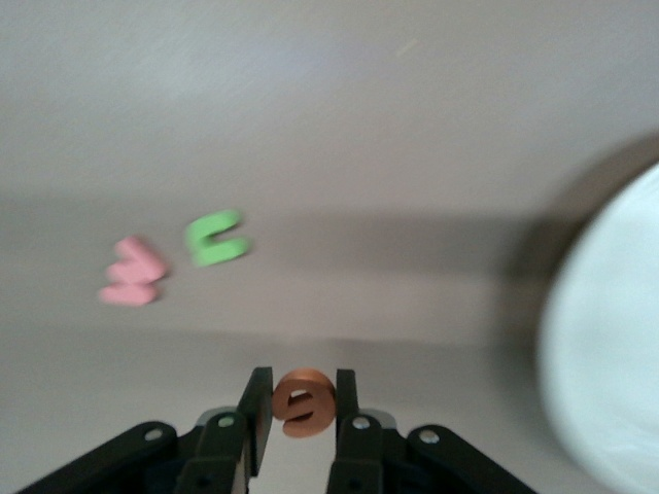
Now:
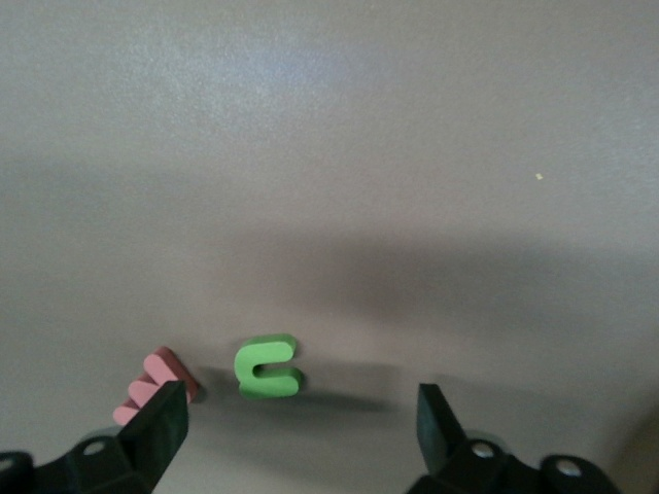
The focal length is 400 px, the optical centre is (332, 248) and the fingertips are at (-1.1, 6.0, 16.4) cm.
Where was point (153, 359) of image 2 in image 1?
[128, 244]
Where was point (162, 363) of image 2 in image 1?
[136, 247]
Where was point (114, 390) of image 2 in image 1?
[96, 273]
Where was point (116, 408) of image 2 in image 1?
[101, 289]
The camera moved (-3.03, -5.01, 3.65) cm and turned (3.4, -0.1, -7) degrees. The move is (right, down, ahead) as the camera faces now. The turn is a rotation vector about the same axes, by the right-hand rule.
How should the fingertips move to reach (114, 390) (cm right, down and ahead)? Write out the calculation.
Match in image 1: (96, 273)
Lens distortion: small
Corrected for the turn = (96, 273) rotated by (-3.4, 0.1, 7) degrees = (93, 268)
Parallax in y = 268 - 390 = -122 px
Pixels from centre = 268 - 248 = 20 px
Depth = (focal length · move down - pixels from centre · move ahead) / parallax = (400 · (-5.01) - 20 · 3.65) / (-122) = (-2004 - 73) / (-122) = -2077 / (-122) = 17.0 cm
Right of the camera = (x - centre x) · depth / focal length = (114 - 332) · 17.0 / 400 = -9.3 cm
Down from the camera = (y - centre y) · depth / focal length = (390 - 248) · 17.0 / 400 = 6.0 cm
From the fingertips = (right, down, depth) - fingertips = (-9.3, 6.0, 17.0) - (-1.1, 6.0, 16.4) = (-8.2, 0.0, 0.6) cm
Between the fingers? no
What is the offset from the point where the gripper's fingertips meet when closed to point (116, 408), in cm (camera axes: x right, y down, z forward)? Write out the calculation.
Match in image 1: (101, 289)
Lens distortion: small
Corrected for the turn = (101, 289) rotated by (-3.4, 0.1, 7) degrees = (96, 284)
Parallax in y = 284 - 408 = -124 px
Pixels from centre = 284 - 248 = 36 px
Depth = (focal length · move down - pixels from centre · move ahead) / parallax = (400 · (-5.01) - 36 · 3.65) / (-124) = (-2004 - 131.4) / (-124) = -2135.4 / (-124) = 17.2 cm
Right of the camera ≈ -9.4 cm
Down from the camera ≈ 7.0 cm
From the fingertips = (right, down, depth) - fingertips = (-9.4, 7.0, 17.2) - (-1.1, 6.0, 16.4) = (-8.3, 1.0, 0.8) cm
Between the fingers? no
